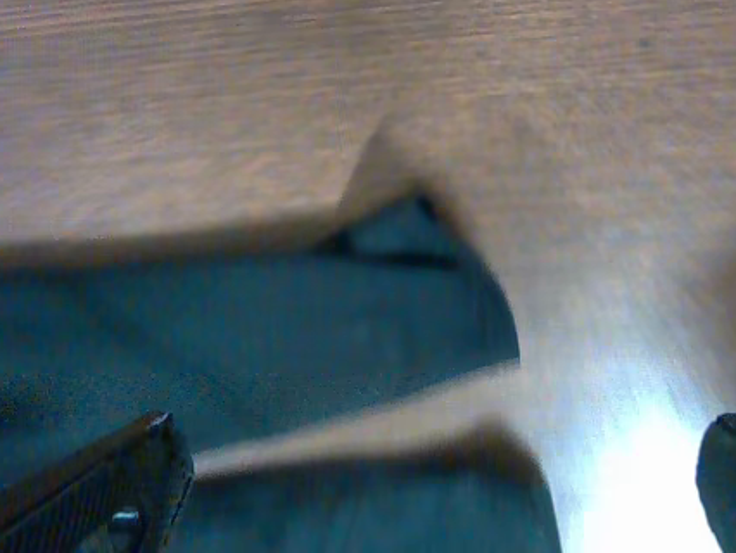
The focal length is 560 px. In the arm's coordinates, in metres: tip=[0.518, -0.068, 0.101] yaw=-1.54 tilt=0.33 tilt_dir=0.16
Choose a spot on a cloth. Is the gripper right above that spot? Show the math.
Cloth: pixel (260, 344)
Spot straight below the gripper: (455, 312)
Offset right in the picture ≈ -0.068 m
Offset up in the picture ≈ -0.013 m
Picture right, in the arm's axes = (cos(yaw), sin(yaw)) = (cos(-1.54), sin(-1.54)) = (0.031, -1.000)
Picture up, in the arm's axes = (-sin(yaw), cos(yaw)) = (1.000, 0.031)
Move = offset right · picture right + offset up · picture up = -0.068 · (0.031, -1.000) + (-0.013) · (1.000, 0.031) = (-0.015, 0.068) m
New position = tip + move = (0.518, -0.068) + (-0.015, 0.068) = (0.503, 0.000) m
Distance to move = √((-0.015)² + 0.068²) = 0.070 m
Lined up (within 0.02 m)? 0.070 ≥ 0.02, so no
